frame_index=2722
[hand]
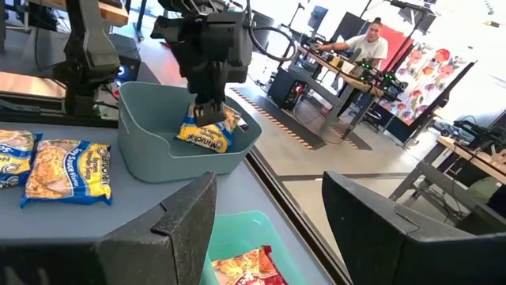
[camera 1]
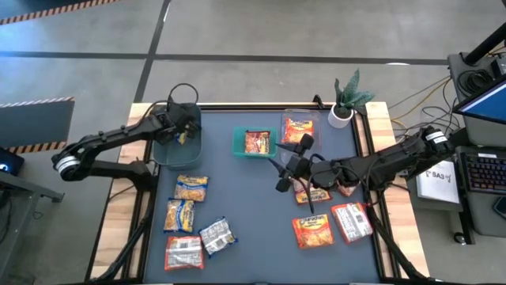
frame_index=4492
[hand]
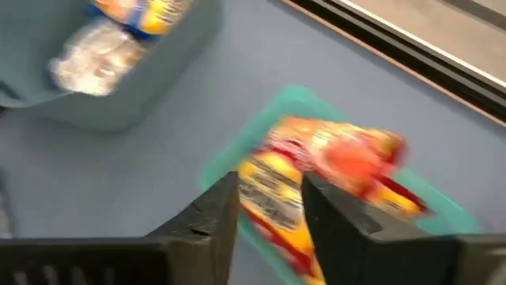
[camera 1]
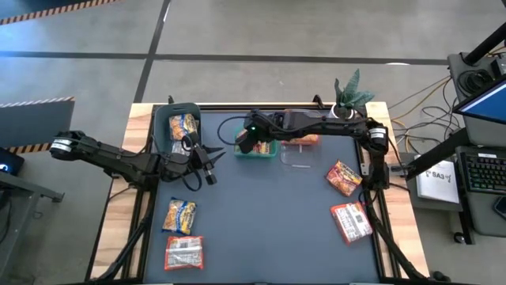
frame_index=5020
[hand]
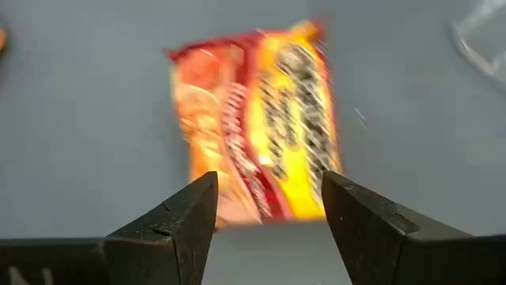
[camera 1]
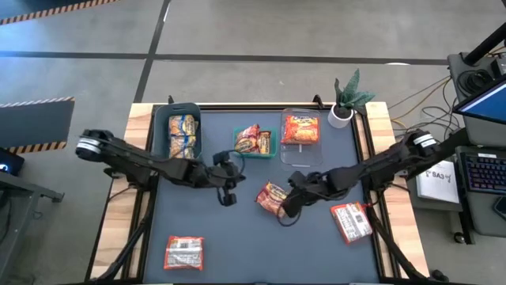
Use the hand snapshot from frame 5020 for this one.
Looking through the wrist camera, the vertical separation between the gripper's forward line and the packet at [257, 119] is 1.4 centimetres up.
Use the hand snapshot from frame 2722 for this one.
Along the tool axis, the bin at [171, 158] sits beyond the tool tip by 30.4 centimetres.
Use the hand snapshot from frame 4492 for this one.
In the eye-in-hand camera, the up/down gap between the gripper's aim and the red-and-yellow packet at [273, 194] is 4.4 centimetres down.
